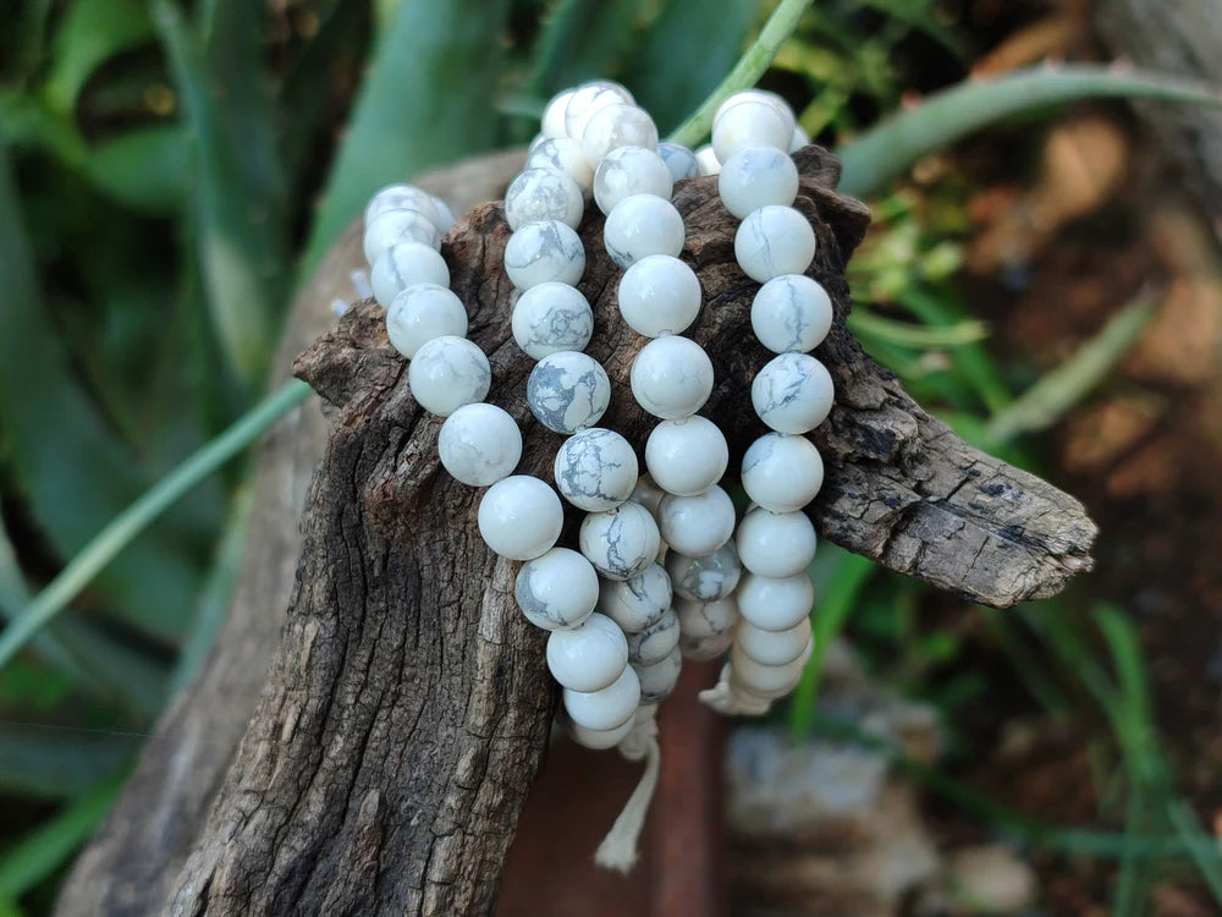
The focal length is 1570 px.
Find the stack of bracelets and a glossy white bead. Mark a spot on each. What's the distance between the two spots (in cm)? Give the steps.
Stack of bracelets: pixel (670, 509), depth: about 15.8 cm
Glossy white bead: pixel (521, 517), depth: about 14.9 cm
Offset in the image plane: about 1.4 cm
Depth offset = 15.8 - 14.9 = 0.9 cm
Straight-line distance = sqrt(offset in the image plane^2 + depth offset^2) = sqrt(1.4^2 + 0.9^2) = 1.7 cm
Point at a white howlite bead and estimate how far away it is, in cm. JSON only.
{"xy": [774, 242], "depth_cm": 15.4}
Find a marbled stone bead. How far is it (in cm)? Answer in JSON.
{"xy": [782, 472], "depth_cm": 15.4}
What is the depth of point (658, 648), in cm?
16.1
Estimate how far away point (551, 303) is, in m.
0.151
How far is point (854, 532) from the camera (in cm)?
15.7
